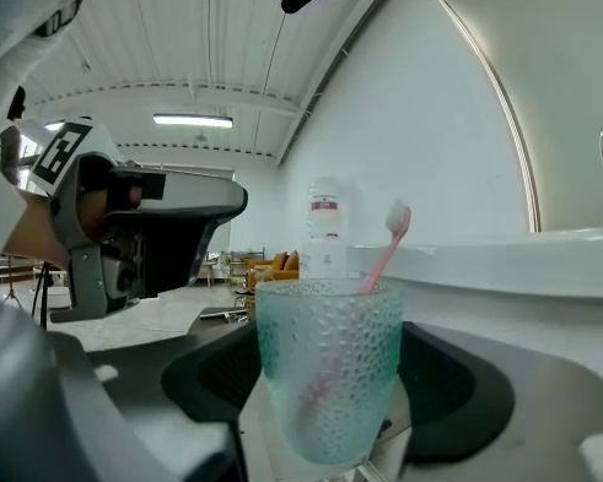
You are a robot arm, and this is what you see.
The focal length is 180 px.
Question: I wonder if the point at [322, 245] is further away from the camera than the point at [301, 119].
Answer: no

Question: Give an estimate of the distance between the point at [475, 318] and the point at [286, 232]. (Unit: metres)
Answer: 3.18 metres

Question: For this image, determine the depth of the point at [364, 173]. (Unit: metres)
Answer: 1.16 metres

